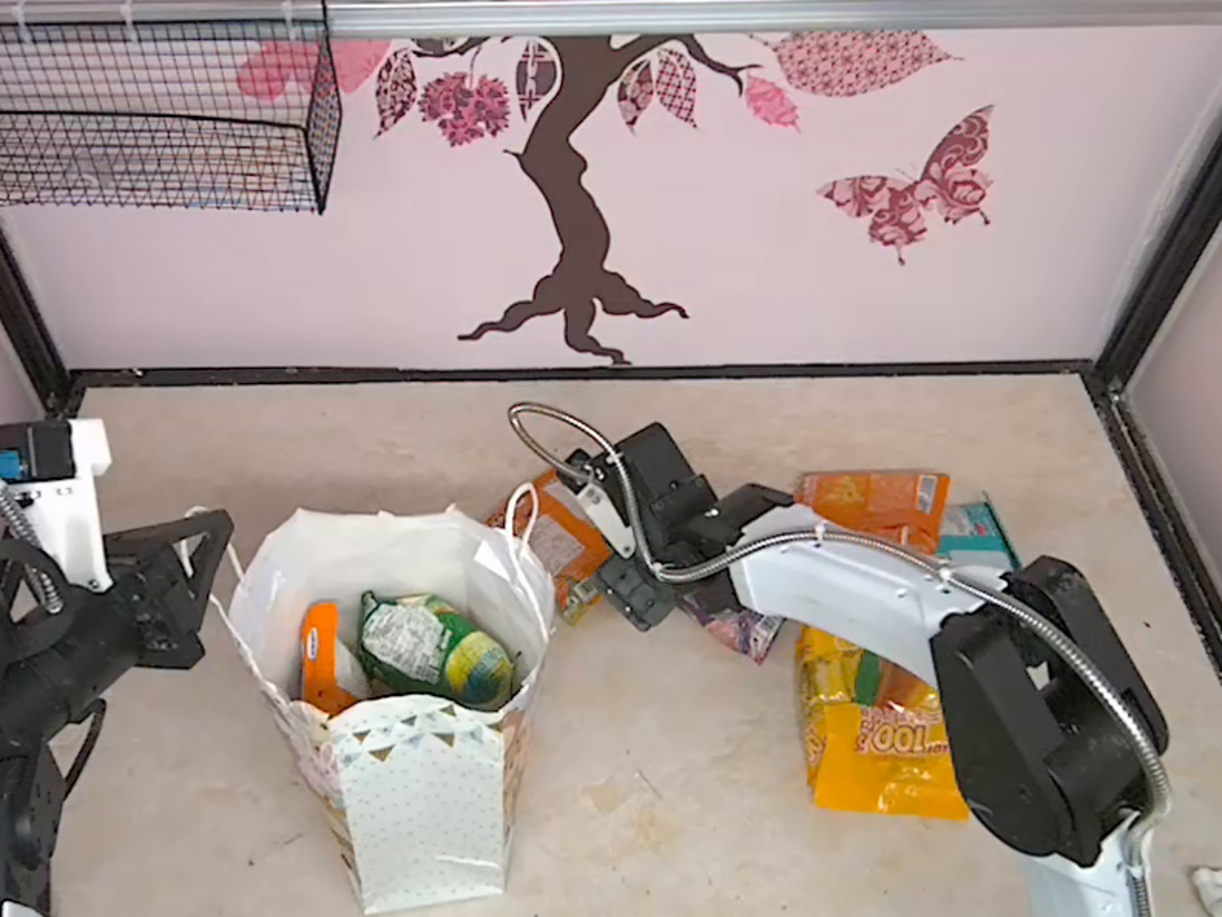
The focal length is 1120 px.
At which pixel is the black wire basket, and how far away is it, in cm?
(23, 104), 97.4 cm
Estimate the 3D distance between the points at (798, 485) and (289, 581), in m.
0.550
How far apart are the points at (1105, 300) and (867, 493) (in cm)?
40.5
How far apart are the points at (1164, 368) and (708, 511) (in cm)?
75.0
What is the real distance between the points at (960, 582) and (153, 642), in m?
0.432
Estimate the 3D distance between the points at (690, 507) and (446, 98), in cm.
48.3
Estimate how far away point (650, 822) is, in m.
0.915
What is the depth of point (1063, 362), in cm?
125.5
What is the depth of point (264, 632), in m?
0.779
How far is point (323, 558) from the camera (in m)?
0.826
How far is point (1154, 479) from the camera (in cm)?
121.1
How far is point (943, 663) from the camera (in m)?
0.559
